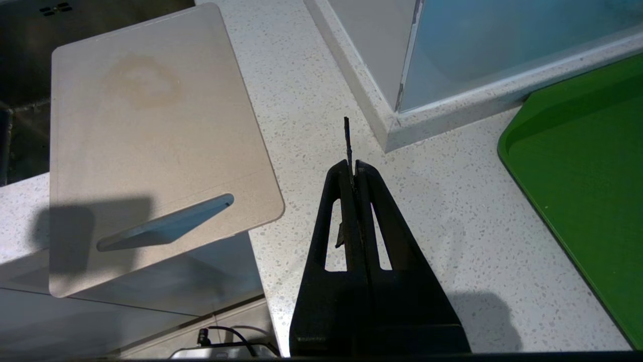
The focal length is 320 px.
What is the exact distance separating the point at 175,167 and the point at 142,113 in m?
0.098

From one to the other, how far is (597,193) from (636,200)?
3.7 cm

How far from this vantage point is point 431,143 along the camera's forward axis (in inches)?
15.06

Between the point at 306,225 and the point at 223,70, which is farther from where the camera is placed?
the point at 223,70

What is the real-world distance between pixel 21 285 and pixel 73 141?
18.9cm

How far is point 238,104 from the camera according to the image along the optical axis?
1.371ft

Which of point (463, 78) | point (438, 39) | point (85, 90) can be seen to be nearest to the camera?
point (438, 39)

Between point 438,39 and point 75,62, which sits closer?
point 438,39

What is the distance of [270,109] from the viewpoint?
41.4cm

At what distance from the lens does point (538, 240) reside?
1.062 ft

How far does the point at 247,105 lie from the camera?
1.367 feet

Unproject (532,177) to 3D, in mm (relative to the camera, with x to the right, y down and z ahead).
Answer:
(233, -4, 353)

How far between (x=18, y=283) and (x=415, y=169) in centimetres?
49.0

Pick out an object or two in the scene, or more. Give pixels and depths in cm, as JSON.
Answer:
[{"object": "green tray", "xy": [577, 175], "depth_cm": 34.9}]

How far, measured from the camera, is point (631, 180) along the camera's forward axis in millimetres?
342

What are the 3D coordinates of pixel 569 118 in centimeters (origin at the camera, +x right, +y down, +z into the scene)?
(29.4, -7.4, 37.9)

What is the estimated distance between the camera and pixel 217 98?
423mm

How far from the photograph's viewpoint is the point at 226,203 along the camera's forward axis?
0.357 m
